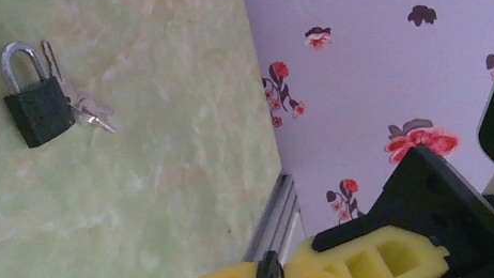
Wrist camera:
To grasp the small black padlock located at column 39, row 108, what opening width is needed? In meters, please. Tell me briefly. About 0.030m.
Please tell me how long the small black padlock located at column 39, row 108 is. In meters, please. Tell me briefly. Best guess, 0.050m.
